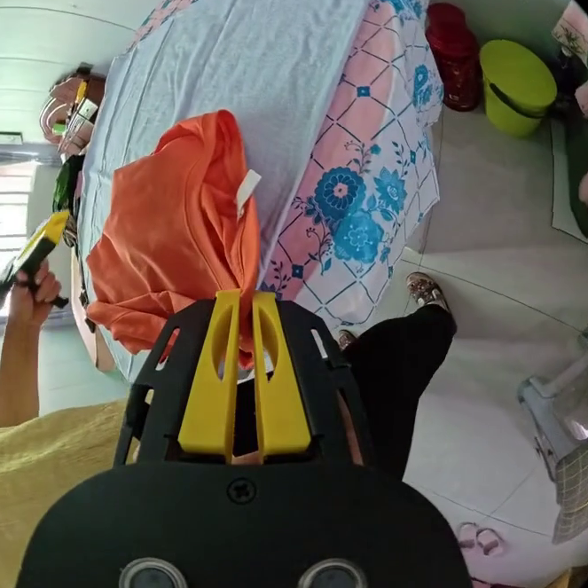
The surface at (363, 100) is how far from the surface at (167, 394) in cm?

29.5 cm

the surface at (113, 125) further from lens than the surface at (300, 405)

yep

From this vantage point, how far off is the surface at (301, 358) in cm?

8.4 cm

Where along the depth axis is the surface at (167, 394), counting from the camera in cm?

6.4 cm

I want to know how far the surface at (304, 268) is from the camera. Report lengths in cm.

26.1 cm

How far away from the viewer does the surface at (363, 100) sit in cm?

21.1 cm

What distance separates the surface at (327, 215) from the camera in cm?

24.6 cm

